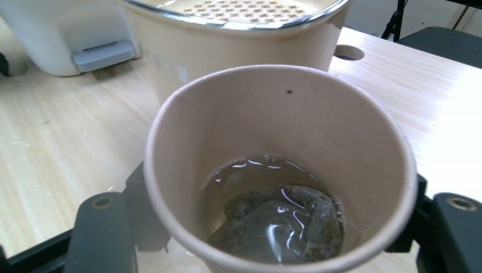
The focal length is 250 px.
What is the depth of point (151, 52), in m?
0.150
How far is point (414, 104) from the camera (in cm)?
28.1
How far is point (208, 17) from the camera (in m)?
0.185
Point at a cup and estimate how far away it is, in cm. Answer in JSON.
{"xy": [280, 110], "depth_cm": 11.9}
